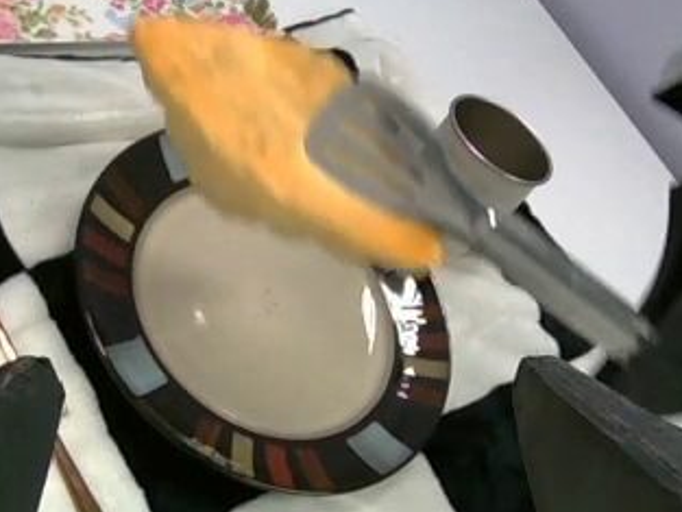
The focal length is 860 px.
Input: Give the pixel coordinates of a striped plate. Don't guess: give 'absent' if it isn't shown.
Output: (264, 454)
Input: Give the pixel coordinates of the pale-orange bread wedge. Don't guess: give 'absent' if it isn't shown.
Output: (256, 138)
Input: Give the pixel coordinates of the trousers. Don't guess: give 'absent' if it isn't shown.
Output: absent
Input: Next: the metal cup seen at (497, 147) or the point at (384, 382), which is closer to the camera? Use a full sentence. Don't guess: give 'absent' if it isn't shown.
Output: Of the two, the metal cup seen at (497, 147) and the point at (384, 382), the one nearest the camera is the point at (384, 382).
